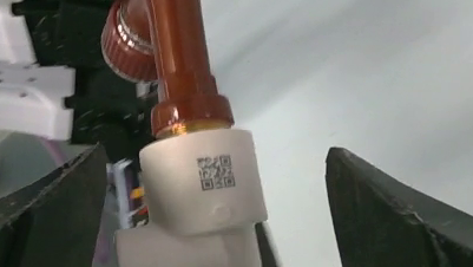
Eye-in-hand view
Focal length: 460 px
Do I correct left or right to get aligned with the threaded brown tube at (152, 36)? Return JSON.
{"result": "left"}

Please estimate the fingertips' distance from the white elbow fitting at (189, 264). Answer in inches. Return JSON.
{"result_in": 1.3}

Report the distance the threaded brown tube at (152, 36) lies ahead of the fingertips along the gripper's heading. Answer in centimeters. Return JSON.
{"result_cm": 4.0}

